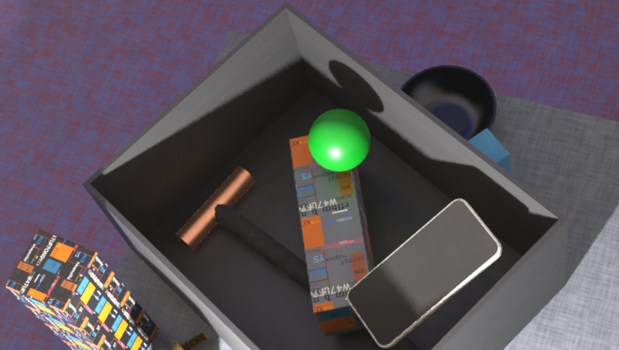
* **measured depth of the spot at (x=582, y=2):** 7.4 ft
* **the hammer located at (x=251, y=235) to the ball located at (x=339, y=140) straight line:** 0.6 ft
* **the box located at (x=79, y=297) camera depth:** 3.7 ft
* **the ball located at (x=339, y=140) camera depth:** 4.0 ft
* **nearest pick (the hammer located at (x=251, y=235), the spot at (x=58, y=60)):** The hammer located at (x=251, y=235)
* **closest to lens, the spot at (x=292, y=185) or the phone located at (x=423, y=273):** The phone located at (x=423, y=273)
